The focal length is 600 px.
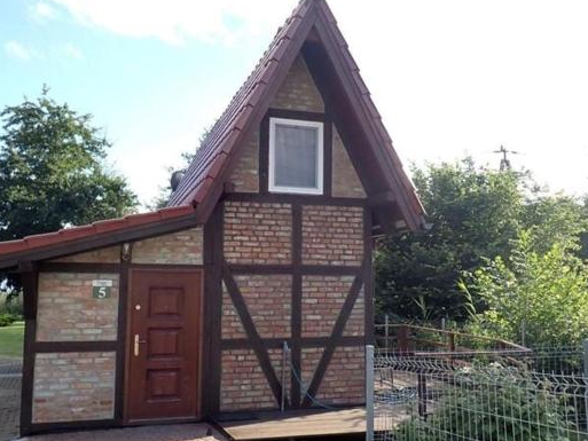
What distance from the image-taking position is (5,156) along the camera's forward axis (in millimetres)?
24659

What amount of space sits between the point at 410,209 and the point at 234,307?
306cm

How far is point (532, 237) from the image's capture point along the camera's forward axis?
699 inches

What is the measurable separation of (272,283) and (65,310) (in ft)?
9.62

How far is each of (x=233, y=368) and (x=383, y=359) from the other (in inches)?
93.9

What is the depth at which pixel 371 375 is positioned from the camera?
23.2 feet

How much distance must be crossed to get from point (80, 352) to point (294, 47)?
17.3ft

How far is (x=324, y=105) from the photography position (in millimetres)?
9590

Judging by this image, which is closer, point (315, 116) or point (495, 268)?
point (315, 116)

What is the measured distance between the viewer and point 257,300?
9.06 metres

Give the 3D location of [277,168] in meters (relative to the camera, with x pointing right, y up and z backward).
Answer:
(-0.25, 0.82, -9.46)

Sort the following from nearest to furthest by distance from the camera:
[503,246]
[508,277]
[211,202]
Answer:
[211,202], [508,277], [503,246]

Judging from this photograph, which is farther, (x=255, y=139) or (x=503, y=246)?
(x=503, y=246)

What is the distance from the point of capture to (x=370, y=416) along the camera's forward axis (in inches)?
280

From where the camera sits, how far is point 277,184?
371 inches

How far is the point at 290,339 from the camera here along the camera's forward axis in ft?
29.9

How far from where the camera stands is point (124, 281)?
27.8 ft

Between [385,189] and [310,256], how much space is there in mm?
1583

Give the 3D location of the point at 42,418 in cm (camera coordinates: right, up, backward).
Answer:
(-331, -261, -799)

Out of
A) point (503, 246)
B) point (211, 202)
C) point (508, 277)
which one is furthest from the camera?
point (503, 246)

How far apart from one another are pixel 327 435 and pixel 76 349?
3568mm

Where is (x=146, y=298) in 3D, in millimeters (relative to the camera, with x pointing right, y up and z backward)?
(-2113, -1113, -8610)
